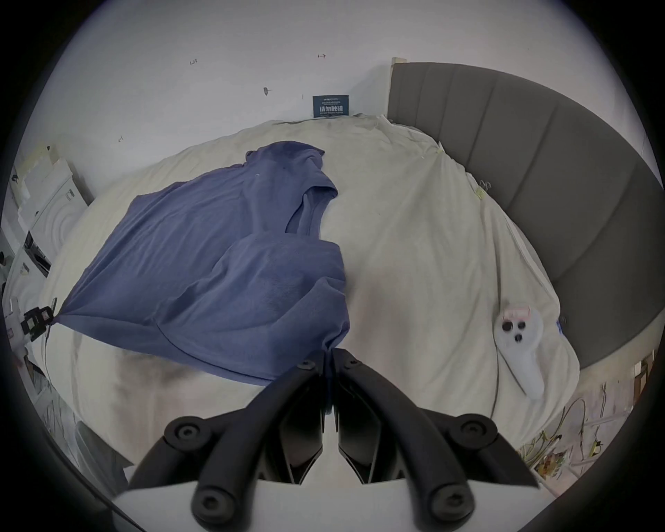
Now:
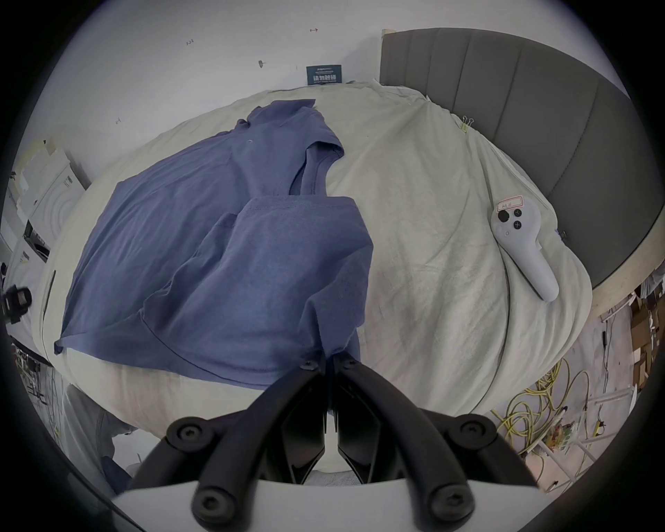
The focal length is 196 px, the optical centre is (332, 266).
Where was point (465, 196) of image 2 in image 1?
[474, 298]
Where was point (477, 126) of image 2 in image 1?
[494, 192]
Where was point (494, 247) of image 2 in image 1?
[491, 357]
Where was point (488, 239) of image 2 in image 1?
[487, 350]
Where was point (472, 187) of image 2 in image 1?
[482, 283]
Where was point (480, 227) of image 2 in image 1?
[482, 336]
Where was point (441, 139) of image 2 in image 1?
[455, 212]
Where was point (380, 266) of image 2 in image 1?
hidden
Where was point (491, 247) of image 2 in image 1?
[489, 358]
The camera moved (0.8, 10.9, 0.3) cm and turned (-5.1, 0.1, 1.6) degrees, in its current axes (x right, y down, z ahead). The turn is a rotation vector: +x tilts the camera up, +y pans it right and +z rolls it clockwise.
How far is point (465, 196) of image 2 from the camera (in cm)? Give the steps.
In image 1: (474, 298)
Lens distortion: too large to triangulate
Estimated depth: about 20.8 cm
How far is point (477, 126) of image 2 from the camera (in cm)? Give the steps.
In image 1: (494, 192)
Lens distortion: too large to triangulate
Estimated depth: about 27.1 cm
